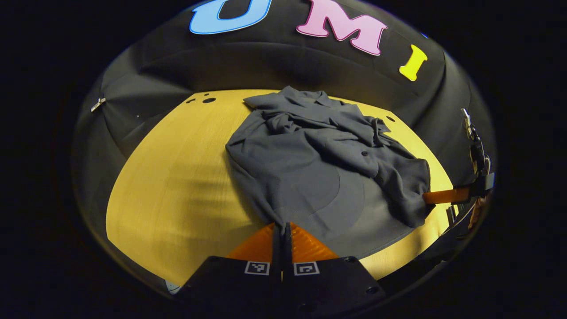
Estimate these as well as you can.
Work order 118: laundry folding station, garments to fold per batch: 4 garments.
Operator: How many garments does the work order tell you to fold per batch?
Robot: The work order says to fold 4 garments per batch.
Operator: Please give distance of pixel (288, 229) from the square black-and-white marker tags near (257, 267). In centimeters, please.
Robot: 6.6 centimeters
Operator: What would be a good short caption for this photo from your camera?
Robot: Crumpled grey cloth on a yellow surface
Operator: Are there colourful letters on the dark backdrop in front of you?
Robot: Yes, there are.
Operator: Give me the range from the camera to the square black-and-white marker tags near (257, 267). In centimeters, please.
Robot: 6.2 centimeters
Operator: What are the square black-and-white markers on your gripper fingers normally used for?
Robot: They are normally used to let a camera track the position of the fingers.
